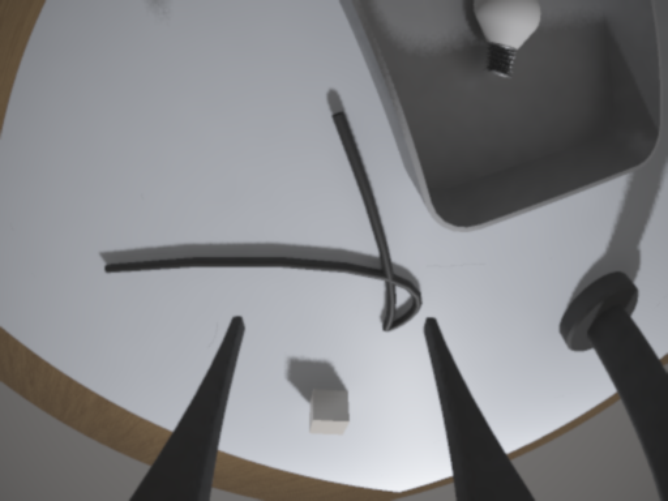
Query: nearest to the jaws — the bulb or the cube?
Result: bulb
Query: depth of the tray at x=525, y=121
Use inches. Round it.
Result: 6
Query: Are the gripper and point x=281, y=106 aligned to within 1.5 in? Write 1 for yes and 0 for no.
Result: 0
